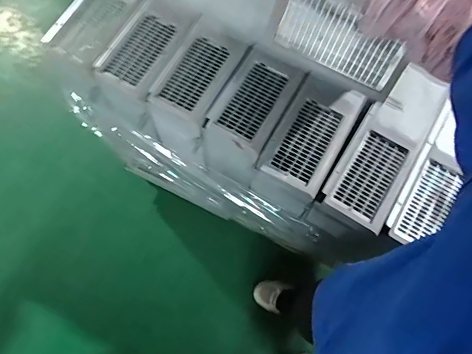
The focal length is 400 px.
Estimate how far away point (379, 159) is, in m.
0.671
